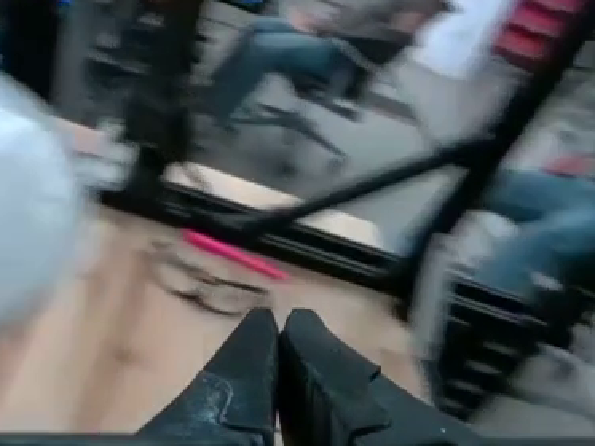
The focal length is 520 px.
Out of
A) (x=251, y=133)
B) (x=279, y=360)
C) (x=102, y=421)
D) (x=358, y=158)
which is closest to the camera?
(x=279, y=360)

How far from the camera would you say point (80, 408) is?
15.26 inches

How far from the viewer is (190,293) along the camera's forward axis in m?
0.545

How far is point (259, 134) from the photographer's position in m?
2.987

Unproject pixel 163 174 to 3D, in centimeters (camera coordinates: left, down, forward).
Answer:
(16.4, -5.9, 61.7)

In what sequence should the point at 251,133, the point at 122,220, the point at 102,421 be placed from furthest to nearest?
1. the point at 251,133
2. the point at 122,220
3. the point at 102,421

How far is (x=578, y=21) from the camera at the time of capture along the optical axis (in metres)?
0.527

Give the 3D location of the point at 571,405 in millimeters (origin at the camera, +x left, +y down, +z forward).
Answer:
(-1036, 699, 2079)

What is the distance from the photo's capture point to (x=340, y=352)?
0.269 feet

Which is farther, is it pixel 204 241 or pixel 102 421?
pixel 204 241

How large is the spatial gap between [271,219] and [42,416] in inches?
13.78

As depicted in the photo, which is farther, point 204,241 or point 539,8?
point 539,8

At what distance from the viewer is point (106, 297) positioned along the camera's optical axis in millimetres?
495

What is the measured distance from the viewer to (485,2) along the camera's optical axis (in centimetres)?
440.9

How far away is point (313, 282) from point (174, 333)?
0.216m

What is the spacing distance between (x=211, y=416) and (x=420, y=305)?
61.7 centimetres

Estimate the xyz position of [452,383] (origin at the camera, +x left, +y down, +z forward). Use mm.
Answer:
(-222, 234, 776)

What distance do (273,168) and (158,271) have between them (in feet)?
7.220

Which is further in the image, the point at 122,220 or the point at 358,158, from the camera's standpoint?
the point at 358,158

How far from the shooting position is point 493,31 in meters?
4.484

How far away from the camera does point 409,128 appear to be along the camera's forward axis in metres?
4.093

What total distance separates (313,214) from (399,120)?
3680mm

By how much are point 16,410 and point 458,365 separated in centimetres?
59.4
